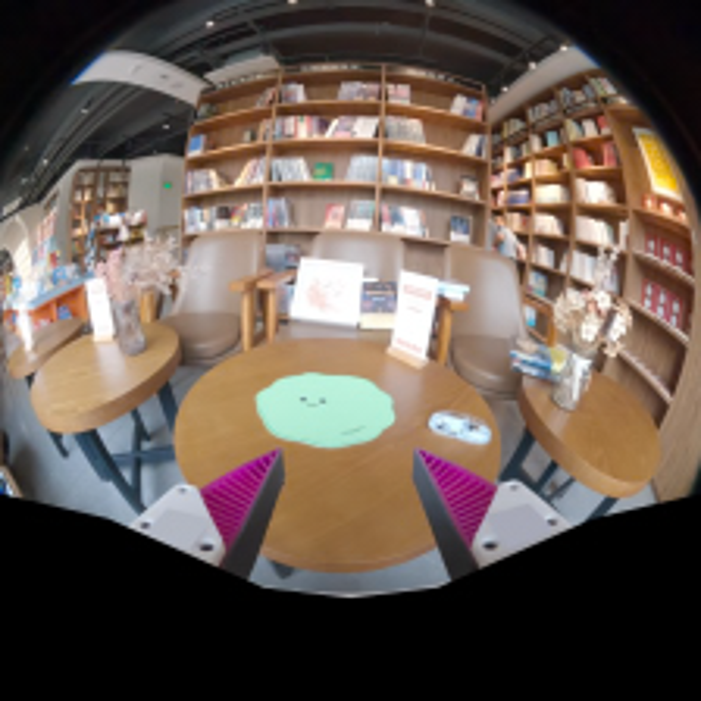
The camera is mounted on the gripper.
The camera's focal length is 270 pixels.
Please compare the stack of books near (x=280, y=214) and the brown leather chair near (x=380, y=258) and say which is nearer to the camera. the brown leather chair
